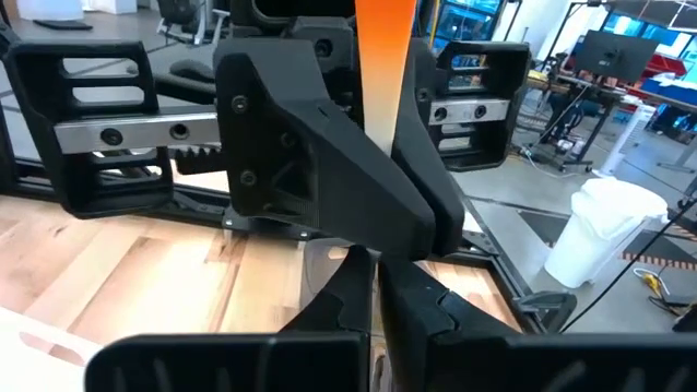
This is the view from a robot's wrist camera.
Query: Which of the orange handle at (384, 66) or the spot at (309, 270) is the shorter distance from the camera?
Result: orange handle at (384, 66)
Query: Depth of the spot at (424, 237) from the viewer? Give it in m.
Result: 0.077
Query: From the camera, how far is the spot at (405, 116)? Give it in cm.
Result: 9.9
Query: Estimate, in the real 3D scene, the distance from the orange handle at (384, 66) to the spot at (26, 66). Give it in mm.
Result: 100
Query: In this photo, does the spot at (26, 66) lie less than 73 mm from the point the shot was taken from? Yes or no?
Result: No
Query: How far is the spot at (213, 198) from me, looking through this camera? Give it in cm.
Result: 54.1
